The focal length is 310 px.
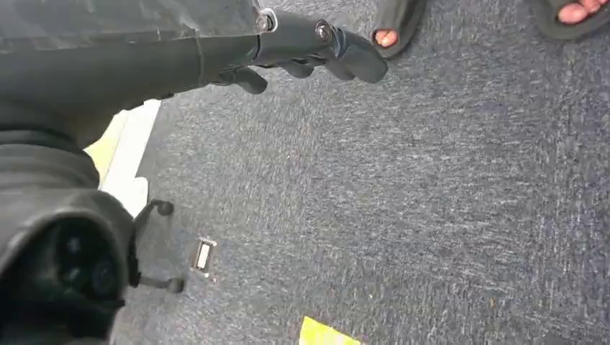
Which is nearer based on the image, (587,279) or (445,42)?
(587,279)

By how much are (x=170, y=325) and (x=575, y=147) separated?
128.2 centimetres

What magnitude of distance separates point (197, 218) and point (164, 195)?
0.359m

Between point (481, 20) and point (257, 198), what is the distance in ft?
2.433

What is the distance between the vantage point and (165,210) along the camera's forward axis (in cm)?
132.5

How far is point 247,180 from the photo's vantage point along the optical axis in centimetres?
103.1

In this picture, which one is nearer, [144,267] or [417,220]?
[417,220]

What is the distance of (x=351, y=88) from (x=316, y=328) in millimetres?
612

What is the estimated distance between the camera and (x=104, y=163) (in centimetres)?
169.2

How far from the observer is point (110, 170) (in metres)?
1.707

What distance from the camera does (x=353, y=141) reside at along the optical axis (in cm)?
78.0

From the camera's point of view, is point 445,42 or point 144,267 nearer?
point 445,42

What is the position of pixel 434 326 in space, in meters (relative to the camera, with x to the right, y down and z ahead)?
(0.224, 0.275, 0.550)

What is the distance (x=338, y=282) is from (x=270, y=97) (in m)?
0.659

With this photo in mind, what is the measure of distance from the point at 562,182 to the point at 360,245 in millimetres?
382

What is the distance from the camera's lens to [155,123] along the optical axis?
5.772ft

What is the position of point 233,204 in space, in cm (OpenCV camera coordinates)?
(-26.1, 10.4, 105.1)

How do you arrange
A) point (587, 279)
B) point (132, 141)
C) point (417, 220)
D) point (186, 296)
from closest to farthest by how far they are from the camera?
1. point (587, 279)
2. point (417, 220)
3. point (186, 296)
4. point (132, 141)

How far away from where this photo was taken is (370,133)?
0.752 m

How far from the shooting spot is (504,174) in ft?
1.752

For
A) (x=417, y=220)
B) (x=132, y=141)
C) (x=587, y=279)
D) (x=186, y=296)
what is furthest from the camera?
(x=132, y=141)

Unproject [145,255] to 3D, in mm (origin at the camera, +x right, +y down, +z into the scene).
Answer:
(-750, 373, 1397)

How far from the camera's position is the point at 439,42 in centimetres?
68.9
